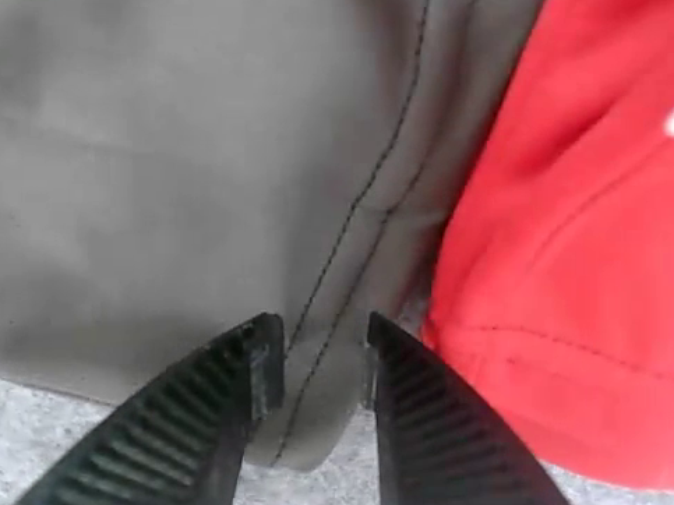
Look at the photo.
From the camera's viewpoint, the closer of the point at column 283, row 155 and the red shirt at column 617, row 244 is the red shirt at column 617, row 244.
distance from the point at column 397, row 292 to the red shirt at column 617, row 244 is roughly 44 millimetres
Along the camera's viewing axis, the point at column 397, row 292 is 127 millimetres out.
The depth of the point at column 267, row 237 is 126 millimetres.
The segment joining the point at column 127, row 493 and the point at column 283, row 155 has a length of 63 millimetres.
The picture puts the point at column 127, row 493 at a depth of 83 millimetres.
The picture puts the point at column 214, row 437 at a depth of 95 millimetres.
The picture puts the point at column 189, row 237 at a depth of 128 millimetres.
